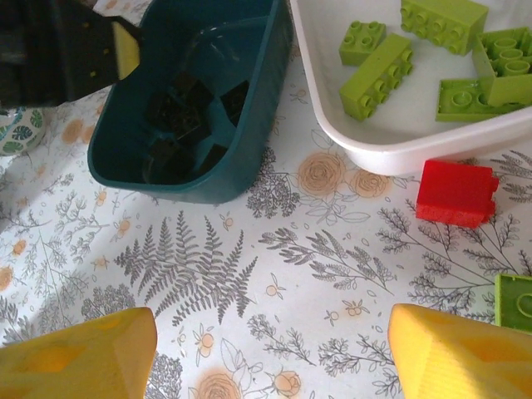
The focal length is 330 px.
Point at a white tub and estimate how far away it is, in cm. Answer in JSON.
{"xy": [416, 150], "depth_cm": 18.6}
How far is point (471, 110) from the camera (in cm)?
23.3
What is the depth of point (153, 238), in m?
0.319
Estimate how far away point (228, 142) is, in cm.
31.9
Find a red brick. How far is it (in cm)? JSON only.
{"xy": [456, 194], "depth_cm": 20.0}
